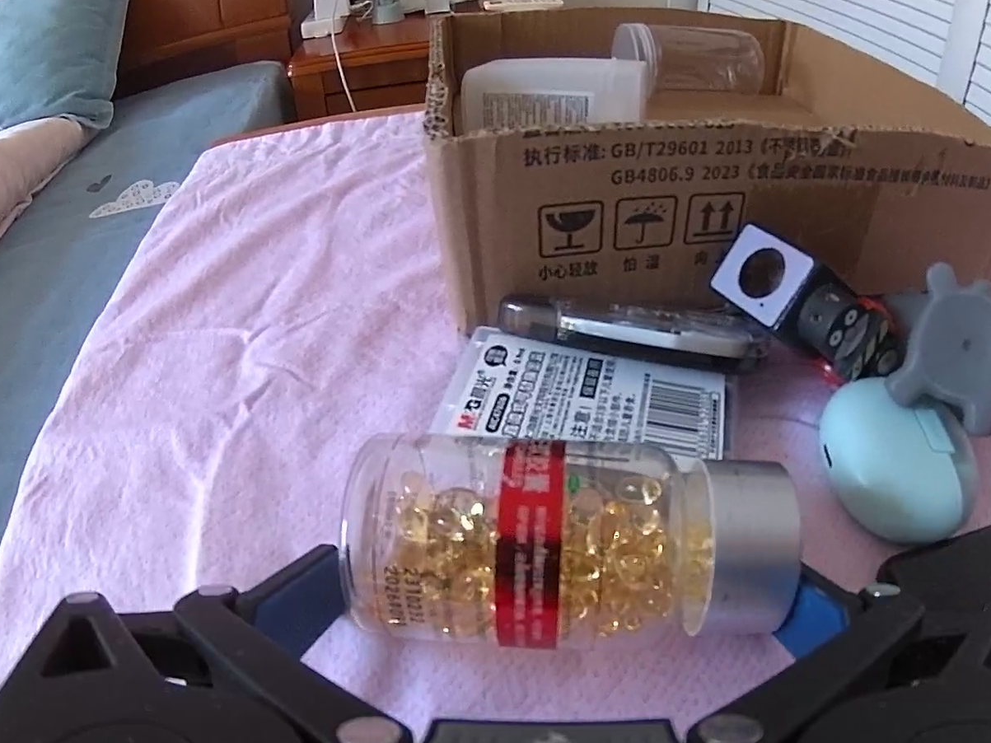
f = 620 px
**What gripper opening do I need for the pill bottle at (x=467, y=539)? Roughly is fine.**
Maybe 4 cm.

**In terms of distance to the camera, which is greater: the white plastic container at (x=508, y=93) or the pill bottle at (x=467, y=539)?**
The white plastic container sits farther back.

